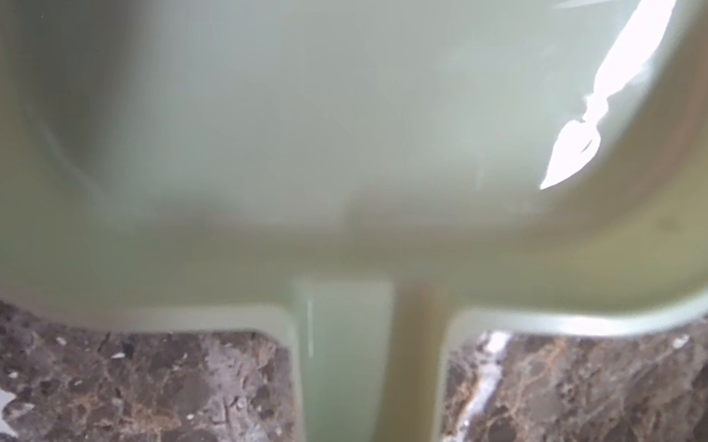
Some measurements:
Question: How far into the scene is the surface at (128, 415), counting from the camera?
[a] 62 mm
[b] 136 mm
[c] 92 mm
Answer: b

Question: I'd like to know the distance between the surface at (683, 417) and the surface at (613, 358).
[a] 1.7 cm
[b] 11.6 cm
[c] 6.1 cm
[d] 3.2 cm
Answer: d

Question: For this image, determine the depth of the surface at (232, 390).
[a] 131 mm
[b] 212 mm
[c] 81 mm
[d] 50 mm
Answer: a

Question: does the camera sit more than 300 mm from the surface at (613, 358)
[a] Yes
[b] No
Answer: b

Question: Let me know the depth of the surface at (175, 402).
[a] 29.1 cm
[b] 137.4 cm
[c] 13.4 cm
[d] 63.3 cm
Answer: c

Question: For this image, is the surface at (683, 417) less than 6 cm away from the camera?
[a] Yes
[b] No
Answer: b

